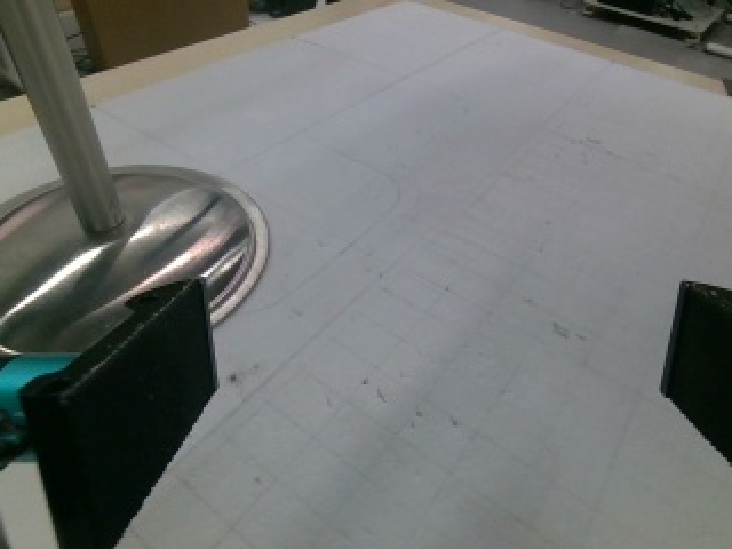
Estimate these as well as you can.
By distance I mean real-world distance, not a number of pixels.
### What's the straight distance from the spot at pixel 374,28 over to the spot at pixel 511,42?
It's about 144 mm.

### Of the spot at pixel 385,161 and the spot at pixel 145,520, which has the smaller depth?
Should be the spot at pixel 145,520.

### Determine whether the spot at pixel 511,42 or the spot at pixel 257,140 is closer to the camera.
The spot at pixel 257,140 is nearer.

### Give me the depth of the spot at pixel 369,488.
Looks like 171 mm.

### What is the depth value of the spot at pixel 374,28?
Close to 512 mm.

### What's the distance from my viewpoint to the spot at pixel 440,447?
Close to 183 mm.

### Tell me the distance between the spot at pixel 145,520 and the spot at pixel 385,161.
~240 mm

